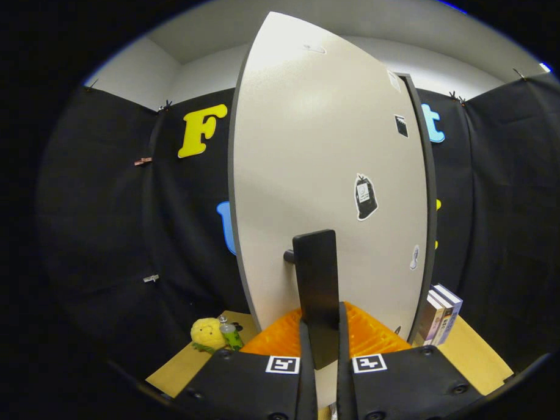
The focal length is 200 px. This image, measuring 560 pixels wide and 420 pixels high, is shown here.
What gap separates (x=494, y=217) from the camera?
56.8 cm

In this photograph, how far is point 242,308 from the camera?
2.882ft

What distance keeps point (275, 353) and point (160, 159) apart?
3.666 feet

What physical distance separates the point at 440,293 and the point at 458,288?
65.0 centimetres

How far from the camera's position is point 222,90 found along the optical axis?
881mm

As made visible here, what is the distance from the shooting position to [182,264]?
900 mm

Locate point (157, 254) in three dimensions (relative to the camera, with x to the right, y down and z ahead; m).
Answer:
(-0.659, 0.243, 0.880)

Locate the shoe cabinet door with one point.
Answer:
[328, 175]

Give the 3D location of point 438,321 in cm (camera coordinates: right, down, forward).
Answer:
(46.7, 40.4, 37.6)

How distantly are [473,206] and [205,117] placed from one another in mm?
1535

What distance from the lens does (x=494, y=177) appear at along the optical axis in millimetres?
548

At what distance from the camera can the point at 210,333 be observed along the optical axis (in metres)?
0.591

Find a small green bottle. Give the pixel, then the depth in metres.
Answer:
[230,335], 0.546 metres

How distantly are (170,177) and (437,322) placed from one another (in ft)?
4.273

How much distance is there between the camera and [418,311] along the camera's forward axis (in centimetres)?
32.2

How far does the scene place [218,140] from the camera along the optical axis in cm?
87.3
